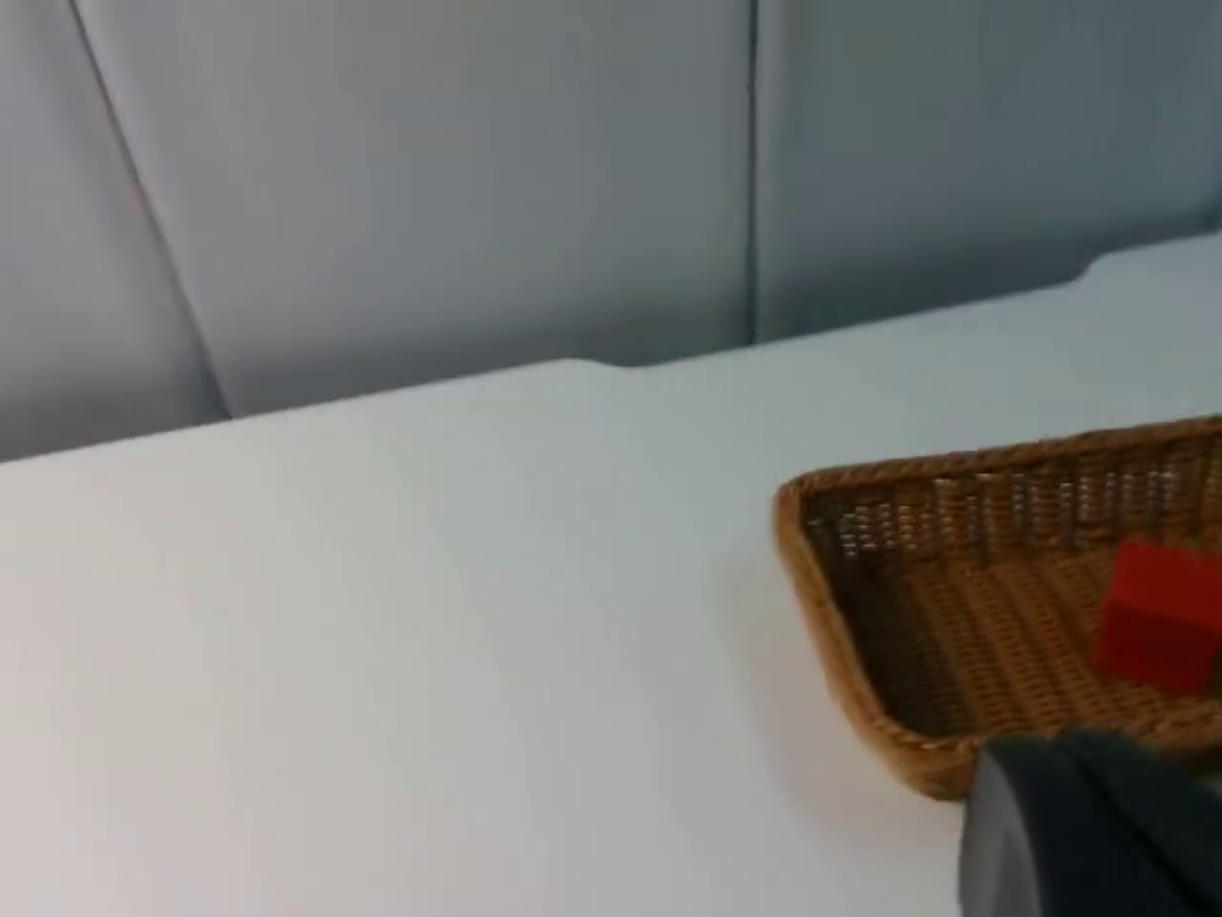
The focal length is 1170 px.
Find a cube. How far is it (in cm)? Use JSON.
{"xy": [1163, 614], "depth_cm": 54.5}
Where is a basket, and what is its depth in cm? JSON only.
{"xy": [821, 593], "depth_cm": 56.3}
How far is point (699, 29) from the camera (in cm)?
75.7
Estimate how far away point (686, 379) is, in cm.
81.5
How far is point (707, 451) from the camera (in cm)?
74.8
